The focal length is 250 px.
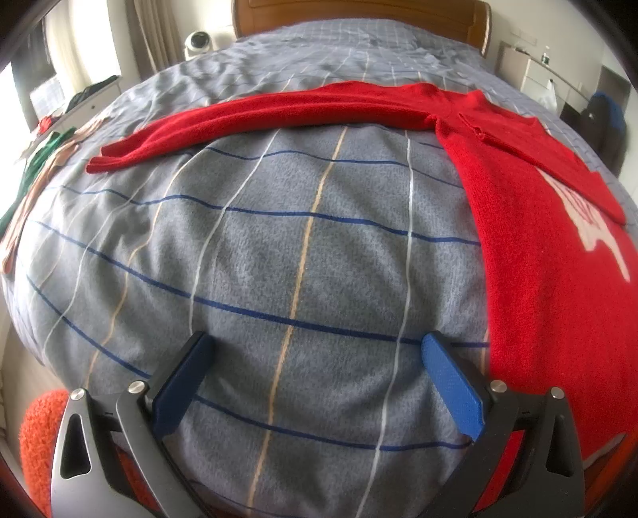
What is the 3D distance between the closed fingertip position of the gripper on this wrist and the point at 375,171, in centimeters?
9.5

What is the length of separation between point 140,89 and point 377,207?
0.669 m

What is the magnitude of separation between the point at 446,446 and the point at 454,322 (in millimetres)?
54

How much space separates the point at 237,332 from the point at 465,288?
0.099 meters

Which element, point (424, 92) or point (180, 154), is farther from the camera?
point (424, 92)

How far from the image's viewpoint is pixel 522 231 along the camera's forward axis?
10.0cm

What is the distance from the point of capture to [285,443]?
0.249ft

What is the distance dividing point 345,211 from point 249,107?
13.9cm

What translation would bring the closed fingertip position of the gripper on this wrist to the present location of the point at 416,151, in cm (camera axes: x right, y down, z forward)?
(7.0, -11.5, 2.0)

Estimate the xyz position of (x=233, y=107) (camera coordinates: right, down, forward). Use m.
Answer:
(-0.071, -0.134, 0.171)

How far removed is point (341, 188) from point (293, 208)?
0.028 metres

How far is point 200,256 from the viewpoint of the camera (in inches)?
4.17

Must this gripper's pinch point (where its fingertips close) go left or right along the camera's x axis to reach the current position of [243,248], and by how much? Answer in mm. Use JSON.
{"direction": "left", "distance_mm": 33}

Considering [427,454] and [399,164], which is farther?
[399,164]

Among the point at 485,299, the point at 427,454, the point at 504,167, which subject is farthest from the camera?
the point at 504,167

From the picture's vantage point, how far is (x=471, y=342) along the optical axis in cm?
8.5

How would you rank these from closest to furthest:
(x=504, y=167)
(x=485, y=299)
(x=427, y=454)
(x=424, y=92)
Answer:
(x=427, y=454) < (x=485, y=299) < (x=504, y=167) < (x=424, y=92)

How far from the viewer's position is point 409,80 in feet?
0.946

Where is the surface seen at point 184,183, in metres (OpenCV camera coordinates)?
(-0.080, -0.050, 0.129)

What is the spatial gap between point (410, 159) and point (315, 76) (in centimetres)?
21.8

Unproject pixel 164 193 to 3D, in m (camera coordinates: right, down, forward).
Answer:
(-0.094, -0.044, 0.128)

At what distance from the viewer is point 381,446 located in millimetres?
74

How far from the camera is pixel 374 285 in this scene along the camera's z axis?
0.322ft

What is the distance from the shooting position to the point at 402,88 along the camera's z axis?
230 millimetres

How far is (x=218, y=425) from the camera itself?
76 millimetres

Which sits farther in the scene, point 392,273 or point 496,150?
point 496,150

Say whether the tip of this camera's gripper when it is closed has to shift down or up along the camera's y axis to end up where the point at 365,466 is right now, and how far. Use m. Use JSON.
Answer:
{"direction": "down", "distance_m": 0.044}
